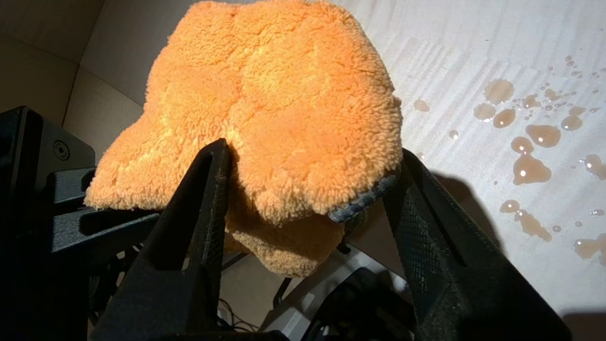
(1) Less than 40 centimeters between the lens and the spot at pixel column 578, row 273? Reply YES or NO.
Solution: YES.
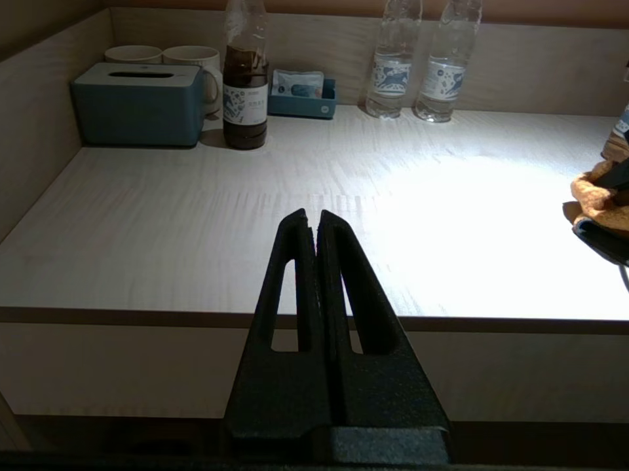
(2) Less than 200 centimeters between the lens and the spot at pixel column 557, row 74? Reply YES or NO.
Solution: YES.
